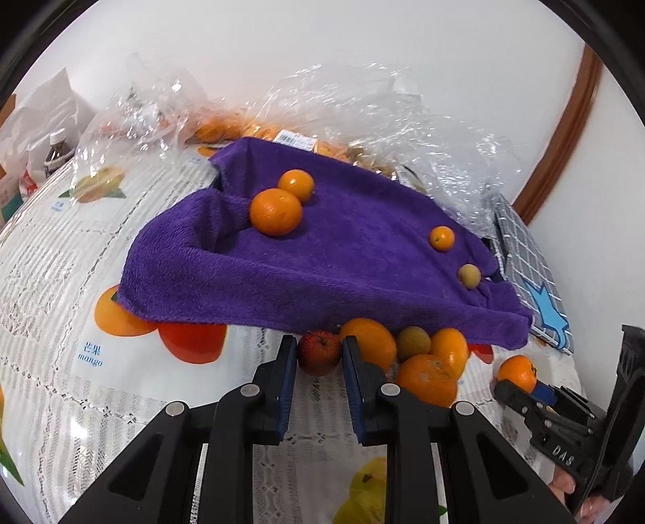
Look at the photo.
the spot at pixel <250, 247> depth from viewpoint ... 17.7 cm
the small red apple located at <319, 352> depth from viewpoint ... 11.1 cm
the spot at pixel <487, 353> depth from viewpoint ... 19.8 cm
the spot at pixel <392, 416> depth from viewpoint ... 7.1 cm
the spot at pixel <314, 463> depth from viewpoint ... 9.8 cm
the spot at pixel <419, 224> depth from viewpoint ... 30.8 cm
